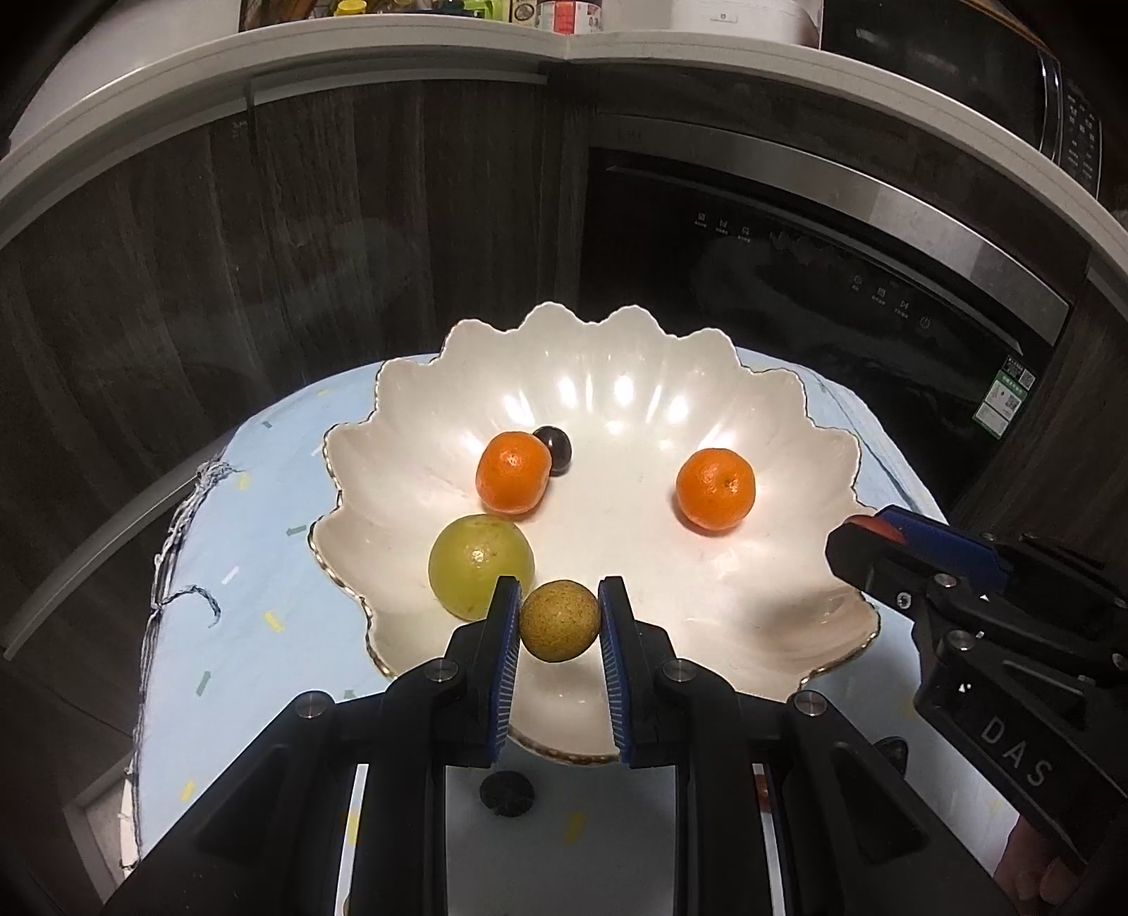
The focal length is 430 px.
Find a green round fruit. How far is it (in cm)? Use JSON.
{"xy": [472, 559], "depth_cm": 17.4}
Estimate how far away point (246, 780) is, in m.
0.043
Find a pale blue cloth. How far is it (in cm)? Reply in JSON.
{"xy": [233, 564], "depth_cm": 20.6}
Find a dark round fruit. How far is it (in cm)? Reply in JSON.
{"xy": [506, 793], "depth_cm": 14.0}
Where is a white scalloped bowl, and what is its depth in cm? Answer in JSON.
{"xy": [775, 437], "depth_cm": 25.2}
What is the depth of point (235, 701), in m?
0.152
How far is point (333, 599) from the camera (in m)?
0.202
